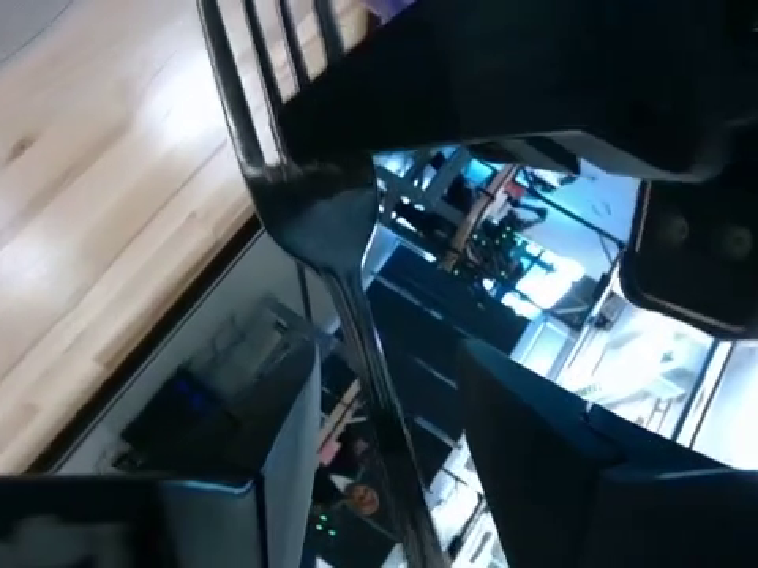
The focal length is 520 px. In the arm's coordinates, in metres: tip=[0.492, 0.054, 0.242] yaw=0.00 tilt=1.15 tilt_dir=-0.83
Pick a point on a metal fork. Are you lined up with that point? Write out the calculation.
Metal fork: at (313, 198)
Where the gripper would land, going straight down: (354, 338)
Offset right in the image ≈ 0.019 m (measured parallel to the ground, though from here the point appears left of the landing spot)
Offset up in the image ≈ 0.013 m
Image right, in the arm's axes = (cos(yaw), sin(yaw)) = (cos(0.00), sin(0.00)) = (1.000, 0.000)
Image up, in the arm's axes = (-sin(yaw), cos(yaw)) = (0.000, 1.000)
Move = offset right * image right + offset up * image up = 0.019 * (1.000, 0.000) + 0.013 * (0.000, 1.000) = (0.019, 0.013) m
Goal = tip + move = (0.492, 0.054) + (0.019, 0.013) = (0.511, 0.067) m
Length of the move = sqrt(0.019^2 + 0.013^2) = 0.023 m
Lined up (within 0.02 m)? 0.023 >= 0.02, so no
